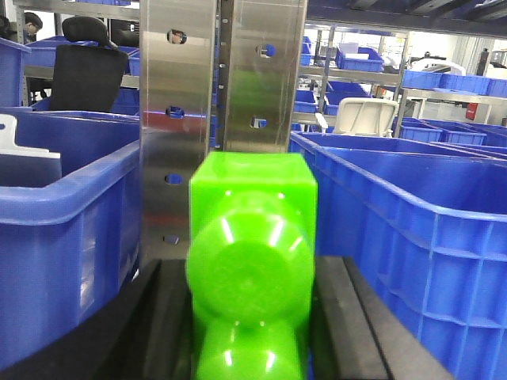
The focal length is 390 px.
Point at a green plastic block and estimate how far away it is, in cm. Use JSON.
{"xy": [254, 201], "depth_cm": 9.6}
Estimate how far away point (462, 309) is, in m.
0.274
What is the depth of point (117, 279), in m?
0.358
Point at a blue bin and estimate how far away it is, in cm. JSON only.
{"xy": [69, 231], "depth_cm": 22.0}
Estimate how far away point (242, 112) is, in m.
0.266
